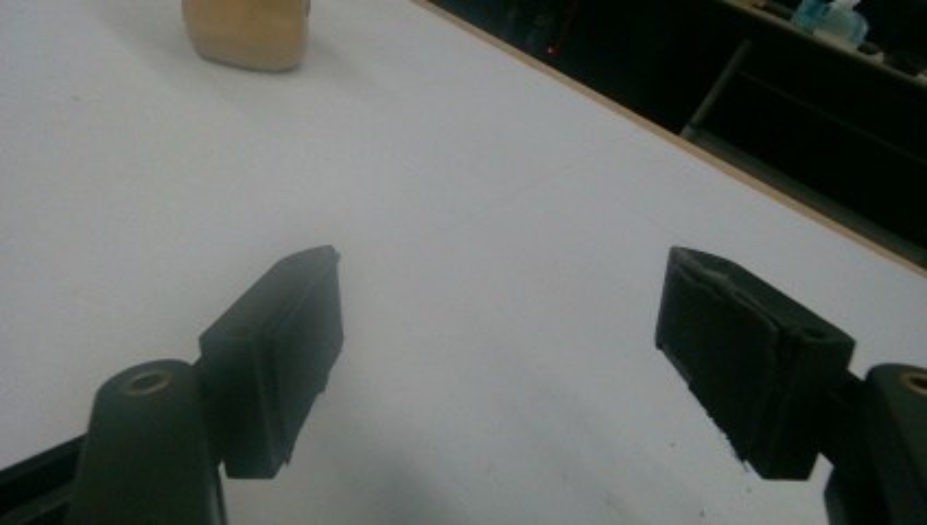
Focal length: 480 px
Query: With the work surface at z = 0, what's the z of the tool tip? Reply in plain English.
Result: To bring its tips level with the work surface, the hand must descend 2.2in.
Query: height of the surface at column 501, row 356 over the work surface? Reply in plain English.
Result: Relative to the work surface, the height of the surface at column 501, row 356 is 0.0in.
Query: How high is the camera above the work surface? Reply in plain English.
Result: The lens's height over the work surface is 5.0in.
